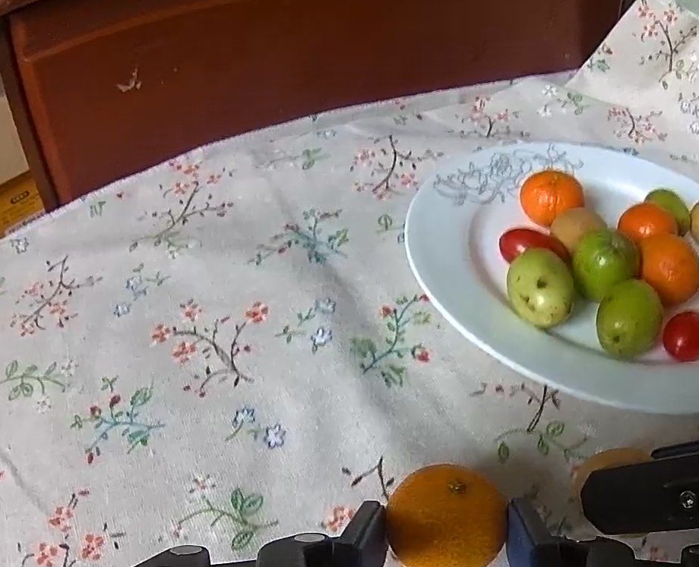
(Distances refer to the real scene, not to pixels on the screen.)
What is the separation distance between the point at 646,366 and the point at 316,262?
15.5cm

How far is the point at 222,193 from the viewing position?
1.038 feet

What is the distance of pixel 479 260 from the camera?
0.25 m

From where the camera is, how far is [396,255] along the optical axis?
272 mm

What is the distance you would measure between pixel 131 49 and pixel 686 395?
0.32 metres

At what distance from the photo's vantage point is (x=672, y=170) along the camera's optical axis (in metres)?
0.32

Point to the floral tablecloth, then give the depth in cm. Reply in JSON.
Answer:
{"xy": [144, 347], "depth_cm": 23.8}

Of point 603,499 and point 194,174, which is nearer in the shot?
point 603,499

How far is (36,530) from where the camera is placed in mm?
173

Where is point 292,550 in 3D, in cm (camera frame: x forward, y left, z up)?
(9.6, 1.2, -4.8)

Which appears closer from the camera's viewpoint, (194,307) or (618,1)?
(194,307)

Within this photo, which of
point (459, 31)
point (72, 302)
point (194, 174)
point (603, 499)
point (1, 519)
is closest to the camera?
point (603, 499)

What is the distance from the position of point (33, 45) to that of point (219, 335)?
202mm

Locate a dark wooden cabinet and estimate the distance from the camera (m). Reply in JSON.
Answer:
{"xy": [296, 42], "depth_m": 0.327}

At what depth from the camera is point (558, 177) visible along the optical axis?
264 millimetres

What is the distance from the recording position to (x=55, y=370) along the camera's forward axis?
23.3cm

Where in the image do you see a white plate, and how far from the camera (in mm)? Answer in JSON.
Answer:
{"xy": [601, 384], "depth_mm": 187}

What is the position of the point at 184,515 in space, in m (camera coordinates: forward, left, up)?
(0.177, 0.059, -0.076)

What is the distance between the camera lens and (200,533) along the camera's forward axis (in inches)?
6.73

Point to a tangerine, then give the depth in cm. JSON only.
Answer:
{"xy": [447, 521], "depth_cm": 13.1}

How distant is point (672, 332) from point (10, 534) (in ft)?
0.89
